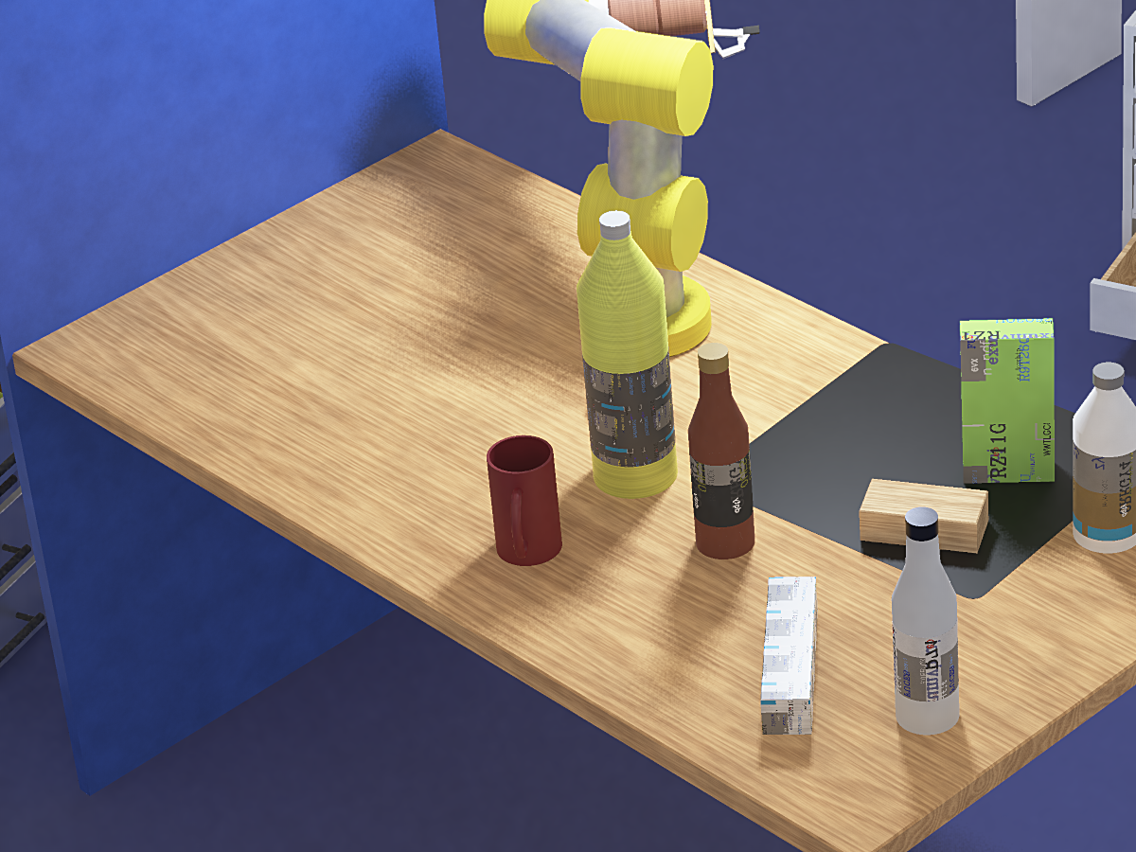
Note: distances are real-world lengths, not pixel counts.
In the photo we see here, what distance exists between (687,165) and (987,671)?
2190mm

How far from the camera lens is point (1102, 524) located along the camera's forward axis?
3686 mm

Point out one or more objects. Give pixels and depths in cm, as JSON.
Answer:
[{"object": "bottle", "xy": [626, 366], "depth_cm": 375.2}]

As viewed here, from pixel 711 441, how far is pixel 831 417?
0.305 metres

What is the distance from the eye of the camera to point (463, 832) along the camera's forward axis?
4.410 m

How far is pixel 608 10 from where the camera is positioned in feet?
13.729

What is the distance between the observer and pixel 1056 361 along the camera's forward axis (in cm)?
513.5

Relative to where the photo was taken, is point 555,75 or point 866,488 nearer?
point 866,488

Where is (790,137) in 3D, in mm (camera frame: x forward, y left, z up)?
(5695, -340, 440)

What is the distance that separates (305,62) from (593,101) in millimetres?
496

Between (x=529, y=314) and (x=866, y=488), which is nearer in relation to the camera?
(x=866, y=488)

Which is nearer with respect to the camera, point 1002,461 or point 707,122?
point 1002,461

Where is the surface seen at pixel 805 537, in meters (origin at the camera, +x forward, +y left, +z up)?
(3.766, -0.239, -0.112)

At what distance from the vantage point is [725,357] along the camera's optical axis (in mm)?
3634

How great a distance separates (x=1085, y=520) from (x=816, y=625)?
0.969 feet

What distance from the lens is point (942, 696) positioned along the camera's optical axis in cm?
347.1

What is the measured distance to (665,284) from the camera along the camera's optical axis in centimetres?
403.7

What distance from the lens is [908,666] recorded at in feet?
11.336
